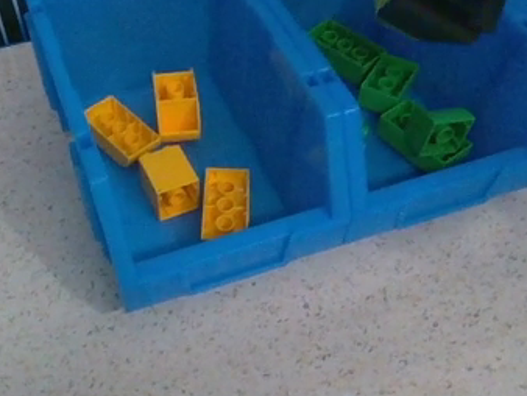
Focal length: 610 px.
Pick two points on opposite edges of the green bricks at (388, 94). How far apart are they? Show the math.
Physical size ~ 5.4 cm
Edge pixels: (372, 113), (415, 64)
Apparent size = sqrt((415 - 372)**2 + (113 - 64)**2) = 65 px
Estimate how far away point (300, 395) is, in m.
0.38
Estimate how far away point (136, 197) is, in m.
0.46
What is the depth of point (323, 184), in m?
0.38
